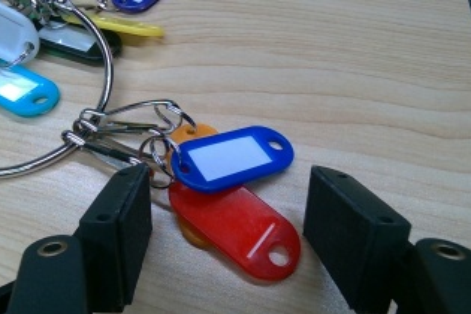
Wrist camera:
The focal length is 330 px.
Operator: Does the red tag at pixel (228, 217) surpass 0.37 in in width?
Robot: yes
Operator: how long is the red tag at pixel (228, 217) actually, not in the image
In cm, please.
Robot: 4.6 cm
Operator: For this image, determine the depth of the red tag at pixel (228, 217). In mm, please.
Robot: 106 mm
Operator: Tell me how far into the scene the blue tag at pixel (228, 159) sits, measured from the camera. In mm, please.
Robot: 114 mm
